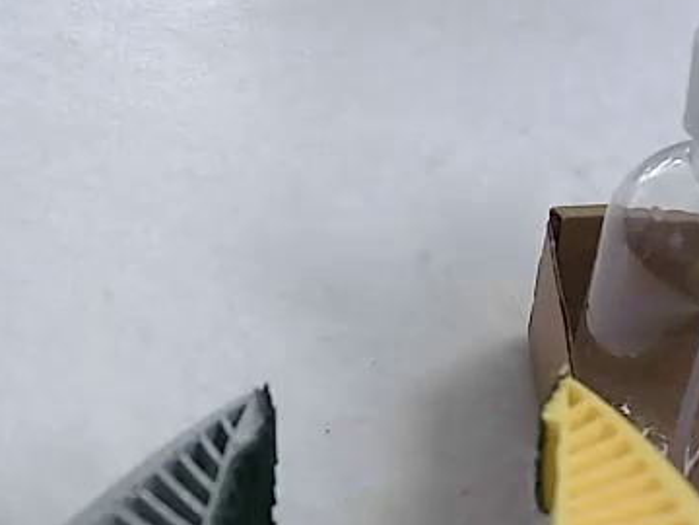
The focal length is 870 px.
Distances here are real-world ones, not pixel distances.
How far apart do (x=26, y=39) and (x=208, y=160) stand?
0.377 feet

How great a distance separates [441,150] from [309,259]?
0.07 meters

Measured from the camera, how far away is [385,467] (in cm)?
23.7

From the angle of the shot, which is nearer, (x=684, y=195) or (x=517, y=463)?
(x=684, y=195)

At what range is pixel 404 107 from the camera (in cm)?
33.7

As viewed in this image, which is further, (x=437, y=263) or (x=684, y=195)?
(x=437, y=263)

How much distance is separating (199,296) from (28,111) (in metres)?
0.12

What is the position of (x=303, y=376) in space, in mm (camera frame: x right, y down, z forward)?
(-13, 33, 257)

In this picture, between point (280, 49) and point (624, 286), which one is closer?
point (624, 286)

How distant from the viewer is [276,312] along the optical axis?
10.70 inches

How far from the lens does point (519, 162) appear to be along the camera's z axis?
0.32 m

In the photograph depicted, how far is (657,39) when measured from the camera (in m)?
0.36

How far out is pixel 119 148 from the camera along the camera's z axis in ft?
1.06

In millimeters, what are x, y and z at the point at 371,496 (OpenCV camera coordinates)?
(6, 61, 231)

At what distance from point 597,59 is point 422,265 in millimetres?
133

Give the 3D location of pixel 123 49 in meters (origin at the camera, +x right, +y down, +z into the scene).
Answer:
(-0.095, -0.089, 0.364)

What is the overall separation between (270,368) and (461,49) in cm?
17.2

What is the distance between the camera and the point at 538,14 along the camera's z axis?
0.38m

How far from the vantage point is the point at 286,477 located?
0.771 ft

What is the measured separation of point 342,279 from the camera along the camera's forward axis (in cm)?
28.1

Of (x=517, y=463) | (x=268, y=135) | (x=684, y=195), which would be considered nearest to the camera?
(x=684, y=195)

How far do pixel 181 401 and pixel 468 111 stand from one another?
0.523ft

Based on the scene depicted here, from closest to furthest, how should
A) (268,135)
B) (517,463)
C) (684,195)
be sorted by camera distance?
(684,195)
(517,463)
(268,135)
